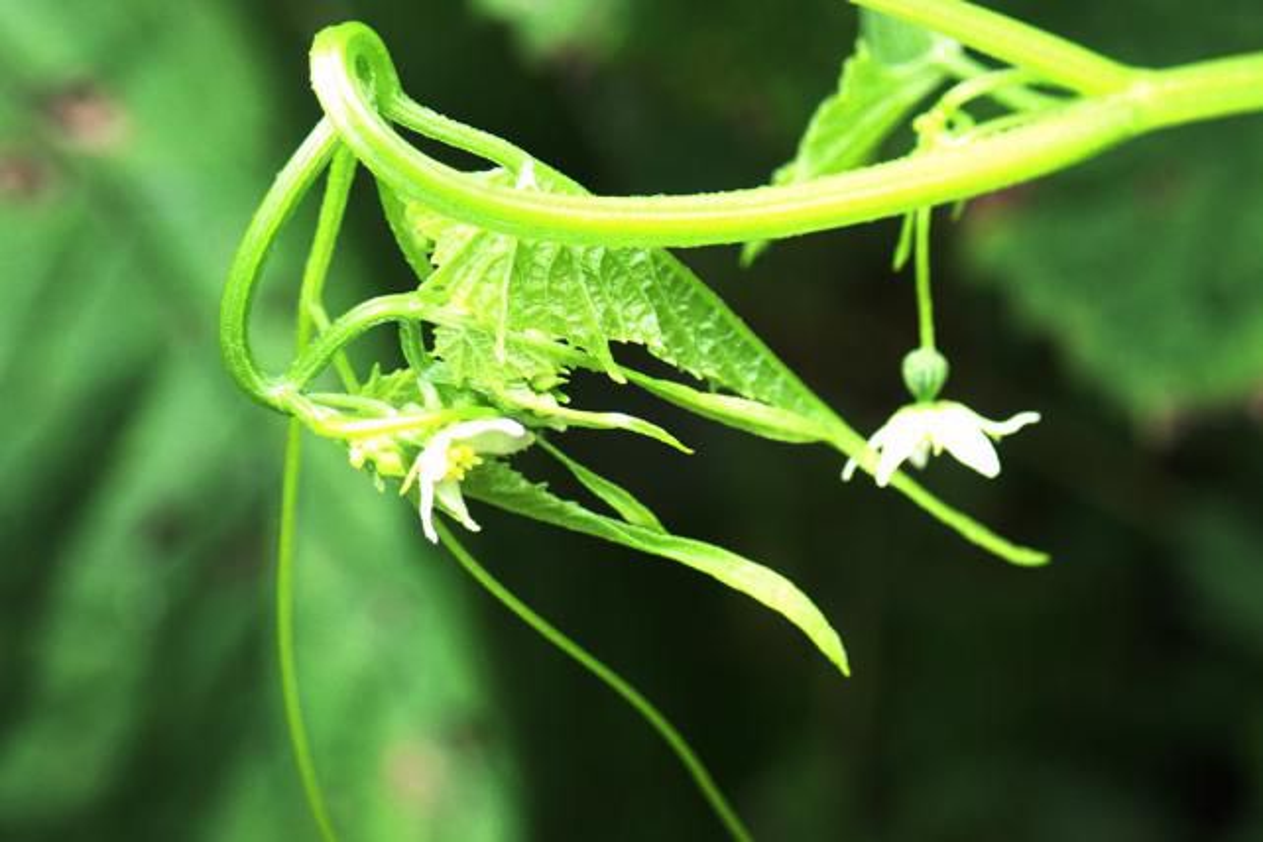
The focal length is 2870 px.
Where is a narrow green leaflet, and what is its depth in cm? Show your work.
Position in the image: (606, 309)
Endpoints: (388, 215), (1043, 557)
Apparent size = √((1043 − 388)² + (557 − 215)²) = 739 px
Physical size ≈ 3.5 cm
Depth = focal length × physical size ÷ apparent size = 2870 × 3.5 ÷ 739 = 13.6 cm
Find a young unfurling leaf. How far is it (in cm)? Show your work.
Position in the image: (866, 103)
Endpoints: (742, 262), (925, 32)
Apparent size = √((925 − 742)² + (262 − 32)²) = 294 px
Physical size ≈ 1.7 cm
Depth = focal length × physical size ÷ apparent size = 2870 × 1.7 ÷ 294 = 16.6 cm
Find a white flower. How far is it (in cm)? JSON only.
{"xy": [939, 437], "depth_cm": 13.8}
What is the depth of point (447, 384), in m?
0.14
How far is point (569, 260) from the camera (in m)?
0.14
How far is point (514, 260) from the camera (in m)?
0.13
